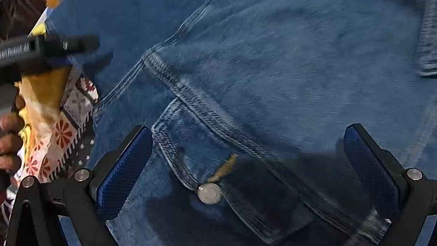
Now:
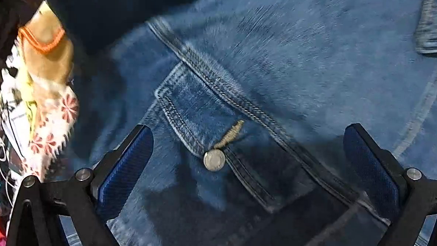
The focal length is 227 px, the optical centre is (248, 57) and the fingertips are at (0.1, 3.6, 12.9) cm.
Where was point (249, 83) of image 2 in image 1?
[242, 116]
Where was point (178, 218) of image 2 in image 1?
out of view
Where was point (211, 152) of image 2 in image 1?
[205, 186]
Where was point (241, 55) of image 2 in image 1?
[234, 89]
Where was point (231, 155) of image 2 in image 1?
[226, 189]
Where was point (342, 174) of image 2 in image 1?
[341, 204]
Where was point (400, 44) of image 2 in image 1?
[398, 67]
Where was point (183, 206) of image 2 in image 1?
[178, 239]
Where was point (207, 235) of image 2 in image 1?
out of view
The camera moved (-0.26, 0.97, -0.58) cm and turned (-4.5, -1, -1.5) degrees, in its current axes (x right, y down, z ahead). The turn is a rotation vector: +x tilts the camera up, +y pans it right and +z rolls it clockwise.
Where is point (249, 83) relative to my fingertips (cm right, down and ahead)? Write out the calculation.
Match in image 1: (242, 116)
Lens distortion: too large to triangulate
Estimated depth ≈ 16.1 cm
Right of the camera = (x - centre x) × depth / focal length = (249 - 248) × 16.1 / 227 = 0.1 cm
Down from the camera = (y - centre y) × depth / focal length = (83 - 57) × 16.1 / 227 = 1.8 cm
From the fingertips = (right, down, depth) - fingertips = (0.1, 1.8, 16.1) - (0.1, 3.6, 12.9) = (0.0, -1.8, 3.2) cm
Between the fingers? no
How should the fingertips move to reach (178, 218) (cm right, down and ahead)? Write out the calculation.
Match in image 1: out of view, so can't triangulate
Estimated depth ≈ 12.4 cm
Right of the camera ≈ -4.9 cm
Down from the camera ≈ 11.2 cm
From the fingertips = (right, down, depth) - fingertips = (-4.9, 11.2, 12.4) - (0.1, 3.6, 12.9) = (-5.0, 7.6, -0.5) cm
Between the fingers? no
